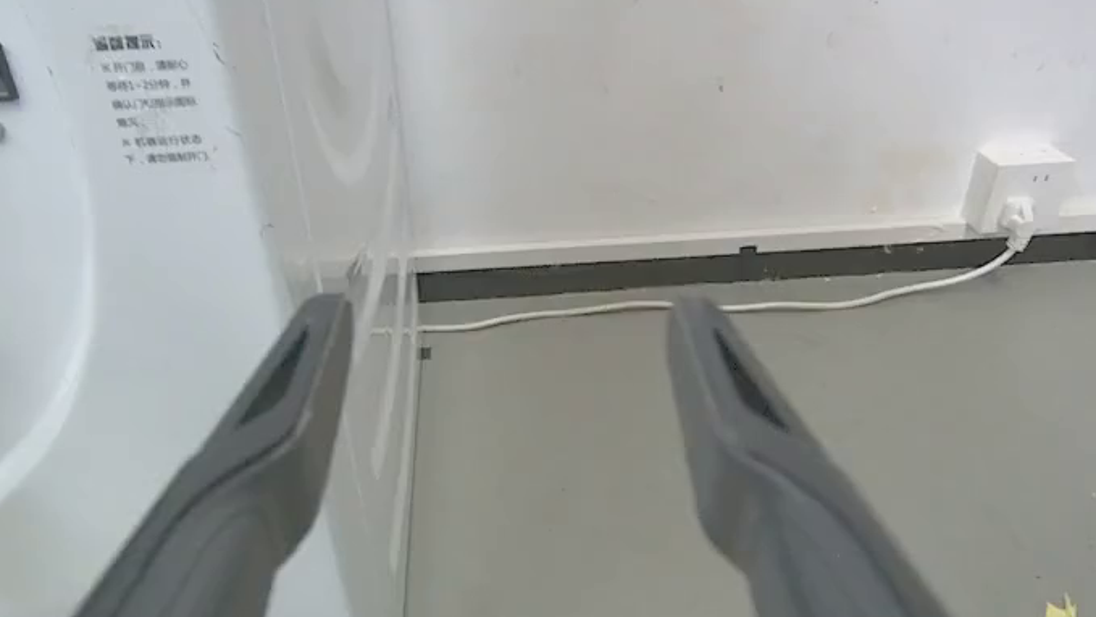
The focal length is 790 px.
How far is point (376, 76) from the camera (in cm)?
64.3
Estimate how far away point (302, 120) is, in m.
0.355
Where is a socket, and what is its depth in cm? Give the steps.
Pixel: (1025, 168)
Opposite edges: (969, 189), (1070, 189)
Apparent span = 1070 − 969 = 101 px
Real span ≈ 10.7 cm
Distance from the camera = focal length × real span ÷ apparent span = 790 × 10.7 ÷ 101 = 83.7 cm
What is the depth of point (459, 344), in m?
0.895
